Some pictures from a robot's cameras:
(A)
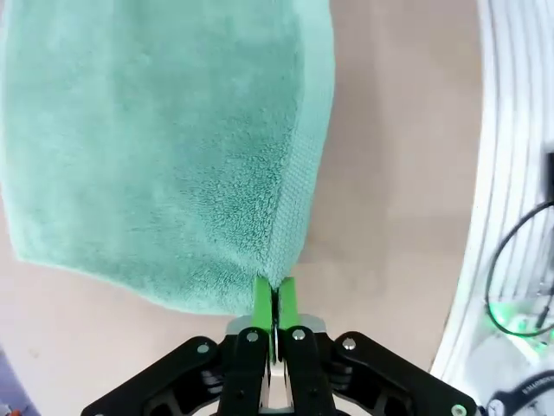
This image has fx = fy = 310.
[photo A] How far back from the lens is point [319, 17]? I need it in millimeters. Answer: 166
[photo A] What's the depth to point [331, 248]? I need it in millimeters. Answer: 230
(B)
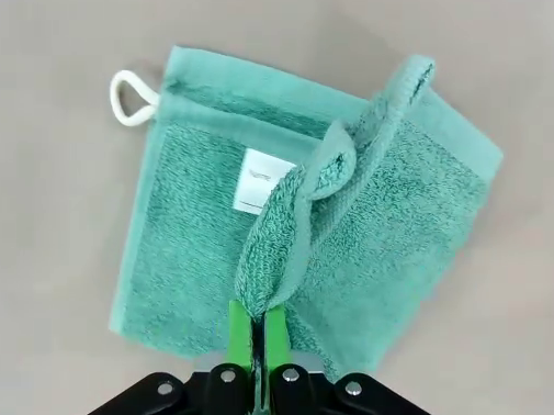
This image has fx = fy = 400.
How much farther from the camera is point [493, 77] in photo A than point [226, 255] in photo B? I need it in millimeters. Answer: 75
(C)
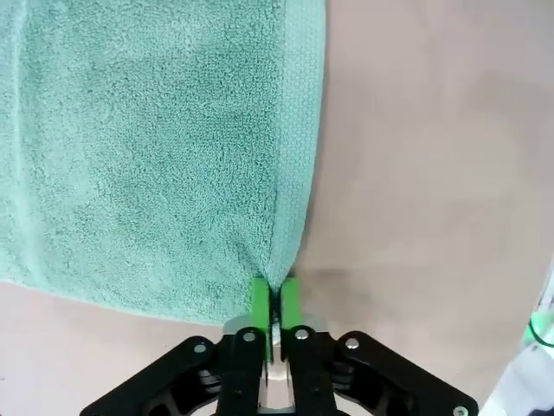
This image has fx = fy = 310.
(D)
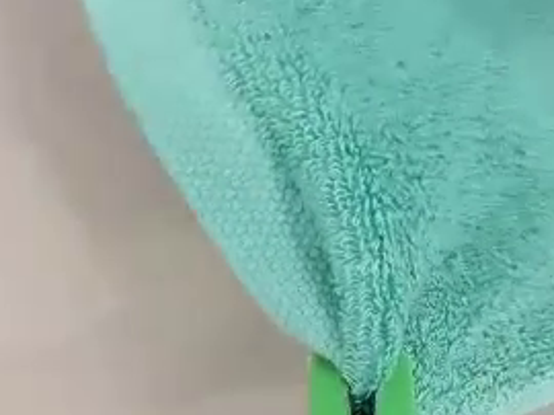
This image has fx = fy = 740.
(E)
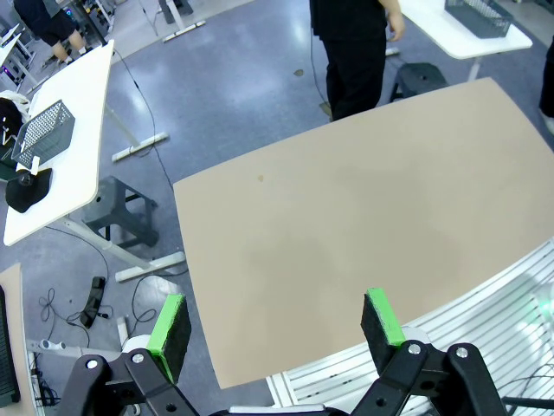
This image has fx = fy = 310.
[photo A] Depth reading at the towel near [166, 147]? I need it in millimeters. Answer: 197
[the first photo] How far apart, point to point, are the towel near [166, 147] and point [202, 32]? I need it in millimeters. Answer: 80
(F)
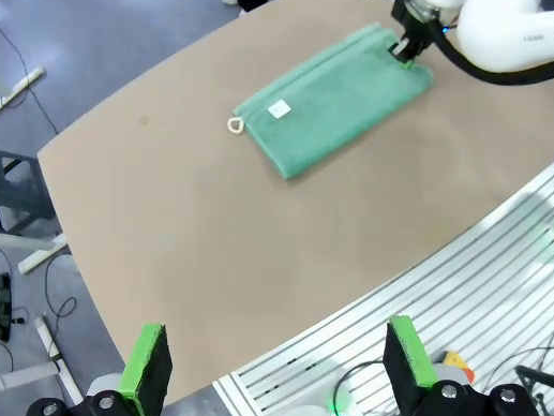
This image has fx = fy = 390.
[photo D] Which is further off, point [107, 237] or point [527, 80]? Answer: point [107, 237]
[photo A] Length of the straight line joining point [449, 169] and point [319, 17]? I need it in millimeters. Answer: 139
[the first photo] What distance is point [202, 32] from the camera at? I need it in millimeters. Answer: 175
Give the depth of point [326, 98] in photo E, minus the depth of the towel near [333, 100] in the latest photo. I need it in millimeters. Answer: 1426
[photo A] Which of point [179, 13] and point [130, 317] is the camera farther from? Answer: point [130, 317]
